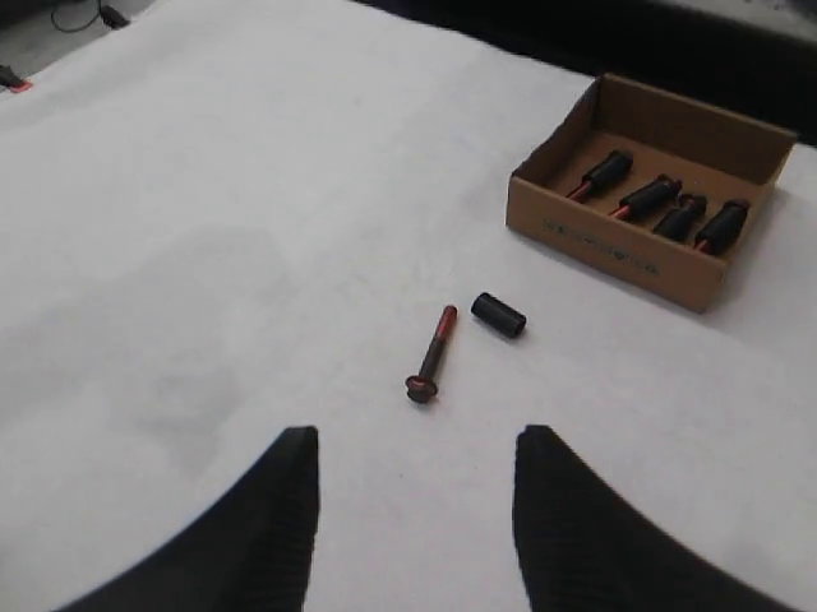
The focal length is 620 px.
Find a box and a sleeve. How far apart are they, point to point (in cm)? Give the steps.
Box: pixel (614, 249), depth: about 40.3 cm
Sleeve: pixel (498, 318), depth: about 38.6 cm
Offset in the image plane: about 8.9 cm
Depth offset = 40.3 - 38.6 = 1.7 cm
Straight-line distance = sqrt(offset in the image plane^2 + depth offset^2) = sqrt(8.9^2 + 1.7^2) = 9.1 cm
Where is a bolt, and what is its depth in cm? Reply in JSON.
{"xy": [433, 353], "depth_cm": 37.6}
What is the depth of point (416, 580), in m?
0.308
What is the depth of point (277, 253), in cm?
44.8
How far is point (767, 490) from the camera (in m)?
0.325
